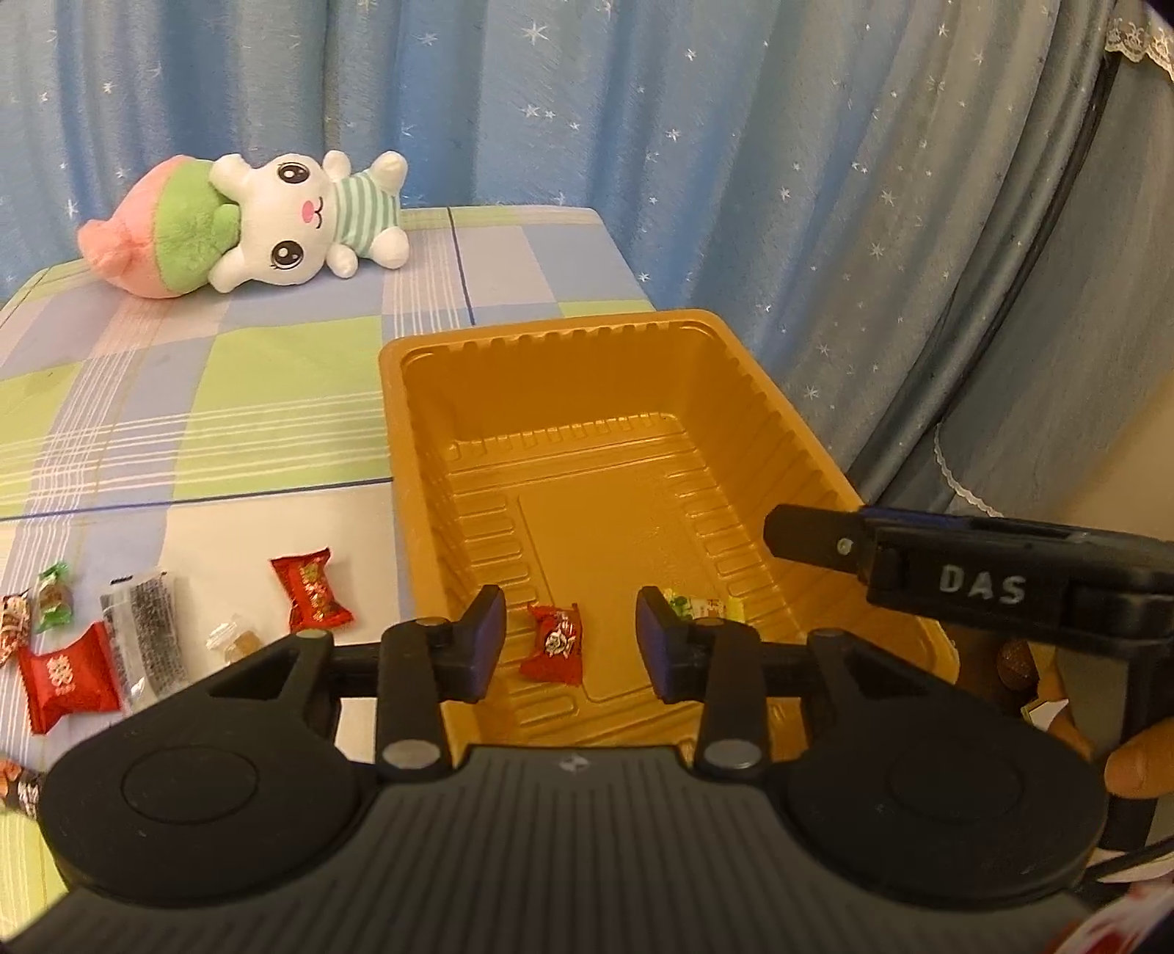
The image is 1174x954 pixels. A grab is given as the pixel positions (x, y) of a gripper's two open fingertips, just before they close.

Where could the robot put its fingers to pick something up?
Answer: [[505, 642], [599, 641]]

